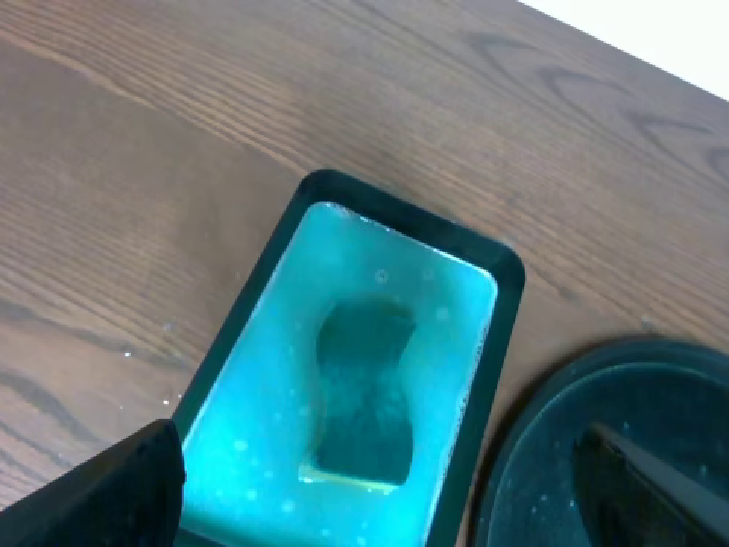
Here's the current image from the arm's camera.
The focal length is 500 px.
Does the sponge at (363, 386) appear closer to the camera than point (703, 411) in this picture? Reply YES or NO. YES
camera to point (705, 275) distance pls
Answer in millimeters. Around 460 mm.
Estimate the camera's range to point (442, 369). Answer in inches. Depth: 14.6 in.
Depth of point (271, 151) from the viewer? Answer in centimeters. It's 42.5 cm away.
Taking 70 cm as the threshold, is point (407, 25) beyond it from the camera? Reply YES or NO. NO
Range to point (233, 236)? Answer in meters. Its depth is about 0.389 m.
